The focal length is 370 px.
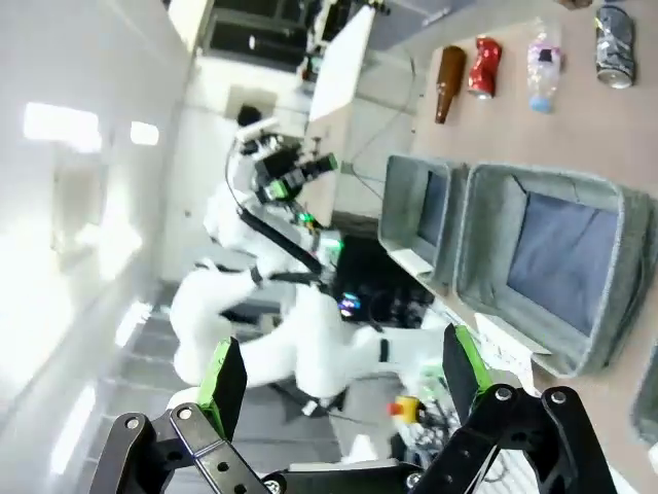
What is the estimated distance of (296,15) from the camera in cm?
486.4

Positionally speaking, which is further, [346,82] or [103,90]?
[103,90]

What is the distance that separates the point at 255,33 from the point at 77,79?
137.59 inches

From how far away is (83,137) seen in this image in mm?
2463

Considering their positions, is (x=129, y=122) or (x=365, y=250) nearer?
(x=365, y=250)

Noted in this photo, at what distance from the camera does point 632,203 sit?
281 millimetres

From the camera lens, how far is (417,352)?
0.892 metres

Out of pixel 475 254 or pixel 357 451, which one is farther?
pixel 357 451

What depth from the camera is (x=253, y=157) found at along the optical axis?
0.665m

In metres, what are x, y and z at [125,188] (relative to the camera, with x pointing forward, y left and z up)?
(3.605, 2.207, 0.712)

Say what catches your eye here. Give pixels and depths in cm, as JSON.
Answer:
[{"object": "red dented can", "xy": [483, 63], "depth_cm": 63.8}, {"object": "dark can", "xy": [614, 41], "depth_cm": 32.3}]

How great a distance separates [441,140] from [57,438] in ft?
10.742

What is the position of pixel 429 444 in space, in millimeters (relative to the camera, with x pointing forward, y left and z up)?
(888, -266, -505)

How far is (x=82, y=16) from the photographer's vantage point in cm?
189.6

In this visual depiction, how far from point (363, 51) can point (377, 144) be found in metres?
0.493

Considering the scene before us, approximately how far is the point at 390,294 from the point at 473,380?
251.7 centimetres

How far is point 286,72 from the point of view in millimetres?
5349

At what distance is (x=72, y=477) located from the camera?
86.19 inches
